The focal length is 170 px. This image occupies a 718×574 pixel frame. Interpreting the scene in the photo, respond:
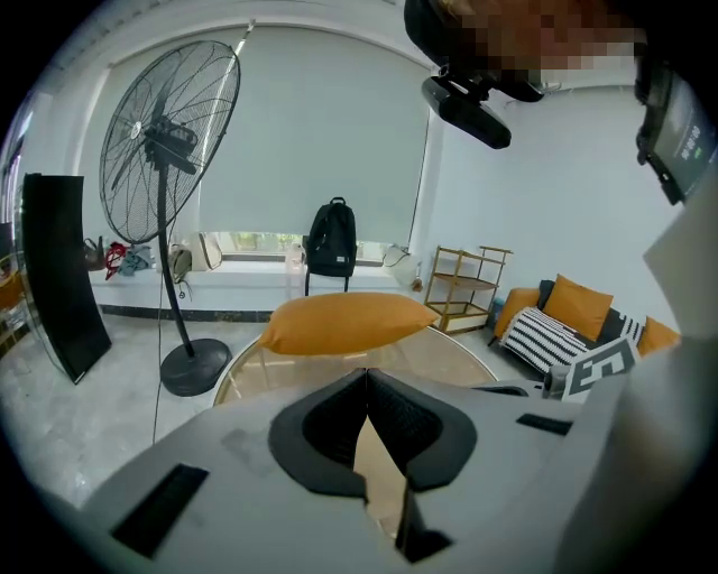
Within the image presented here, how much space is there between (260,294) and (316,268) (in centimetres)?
40.4

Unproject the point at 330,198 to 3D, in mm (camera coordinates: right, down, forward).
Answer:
(-225, -616, 1087)

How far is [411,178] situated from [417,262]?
27.49 inches

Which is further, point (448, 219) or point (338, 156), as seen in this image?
point (448, 219)

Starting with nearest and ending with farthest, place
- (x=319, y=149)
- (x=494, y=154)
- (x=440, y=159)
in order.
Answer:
1. (x=319, y=149)
2. (x=440, y=159)
3. (x=494, y=154)

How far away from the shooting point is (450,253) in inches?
51.79

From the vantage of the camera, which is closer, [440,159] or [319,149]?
[319,149]

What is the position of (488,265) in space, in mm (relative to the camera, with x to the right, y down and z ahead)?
(1283, -231, 1500)

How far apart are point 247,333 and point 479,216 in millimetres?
2161

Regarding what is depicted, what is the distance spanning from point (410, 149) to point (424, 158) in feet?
0.474

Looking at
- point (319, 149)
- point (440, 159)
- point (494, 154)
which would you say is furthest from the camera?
point (494, 154)

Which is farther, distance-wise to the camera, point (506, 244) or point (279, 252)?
point (506, 244)

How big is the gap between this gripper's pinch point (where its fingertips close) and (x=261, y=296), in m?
1.115

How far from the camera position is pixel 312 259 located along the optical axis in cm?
106.4

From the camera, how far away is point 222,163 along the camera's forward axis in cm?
75.8

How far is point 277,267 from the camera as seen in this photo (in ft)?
3.721

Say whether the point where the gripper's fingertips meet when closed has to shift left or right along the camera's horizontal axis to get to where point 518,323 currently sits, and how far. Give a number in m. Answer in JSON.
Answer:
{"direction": "right", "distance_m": 1.051}

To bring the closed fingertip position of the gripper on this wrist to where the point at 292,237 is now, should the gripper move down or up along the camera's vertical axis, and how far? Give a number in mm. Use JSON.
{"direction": "up", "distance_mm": 405}

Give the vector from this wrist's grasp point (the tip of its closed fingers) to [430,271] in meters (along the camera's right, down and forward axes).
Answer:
(0.549, -0.185, 1.238)

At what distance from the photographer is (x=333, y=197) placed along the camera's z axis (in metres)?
1.089

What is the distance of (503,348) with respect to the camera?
117.8 cm

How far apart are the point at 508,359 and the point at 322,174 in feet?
6.427

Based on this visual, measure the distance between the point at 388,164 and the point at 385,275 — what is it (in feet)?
2.837

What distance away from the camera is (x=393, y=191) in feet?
3.966

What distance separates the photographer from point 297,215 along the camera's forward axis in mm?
1061

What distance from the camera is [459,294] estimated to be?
4.953 feet

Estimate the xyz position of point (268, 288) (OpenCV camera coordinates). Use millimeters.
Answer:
(-601, 6, 1004)
